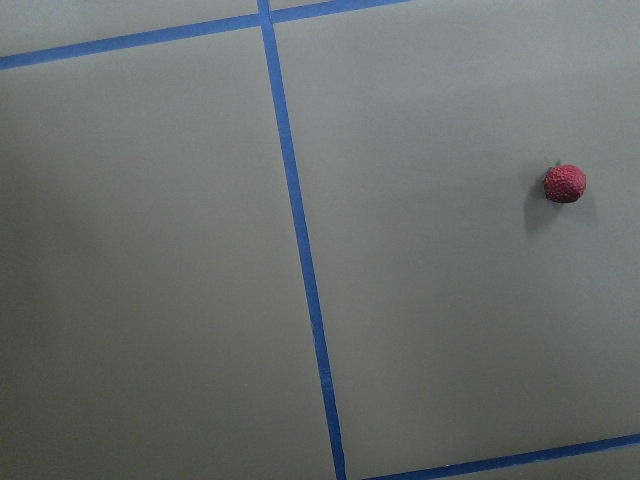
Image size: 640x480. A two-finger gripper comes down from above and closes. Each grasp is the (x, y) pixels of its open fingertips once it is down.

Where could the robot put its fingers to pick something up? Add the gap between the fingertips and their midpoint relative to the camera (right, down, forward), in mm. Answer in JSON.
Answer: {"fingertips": [[554, 153], [558, 216]], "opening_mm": 50, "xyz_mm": [188, -46, 371]}

